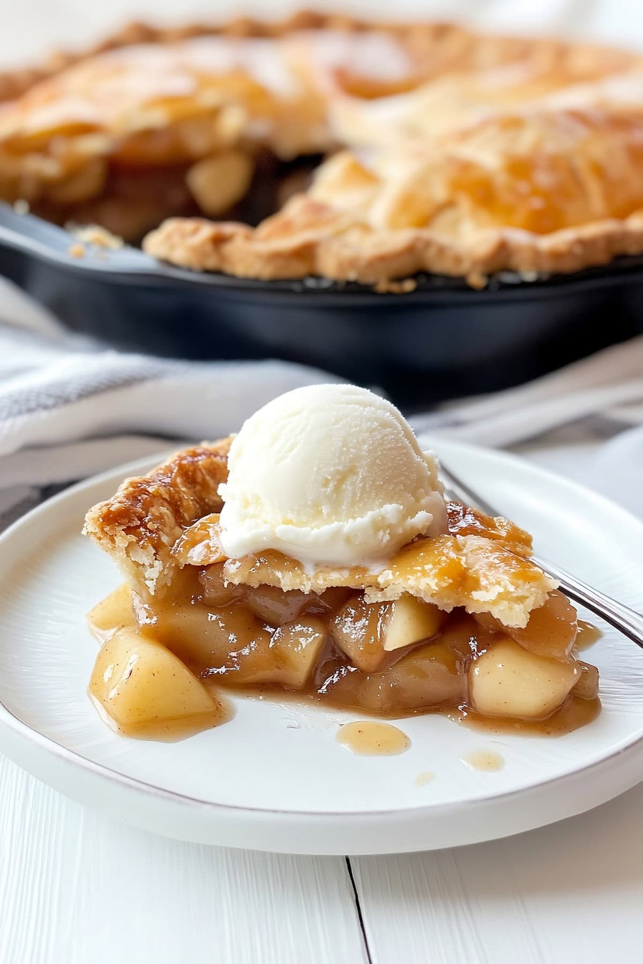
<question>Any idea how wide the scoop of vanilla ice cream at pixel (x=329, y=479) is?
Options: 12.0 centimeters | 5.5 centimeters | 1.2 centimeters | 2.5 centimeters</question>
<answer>5.5 centimeters</answer>
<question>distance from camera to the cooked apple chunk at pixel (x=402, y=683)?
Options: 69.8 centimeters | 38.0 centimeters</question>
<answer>38.0 centimeters</answer>
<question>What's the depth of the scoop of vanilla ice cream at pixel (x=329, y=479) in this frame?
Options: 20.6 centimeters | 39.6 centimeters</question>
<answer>39.6 centimeters</answer>
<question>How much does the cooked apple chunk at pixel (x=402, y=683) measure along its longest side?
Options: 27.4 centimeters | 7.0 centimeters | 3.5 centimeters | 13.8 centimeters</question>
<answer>3.5 centimeters</answer>
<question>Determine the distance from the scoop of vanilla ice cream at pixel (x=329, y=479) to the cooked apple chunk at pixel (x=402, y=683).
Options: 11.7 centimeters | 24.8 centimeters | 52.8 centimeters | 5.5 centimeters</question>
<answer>5.5 centimeters</answer>
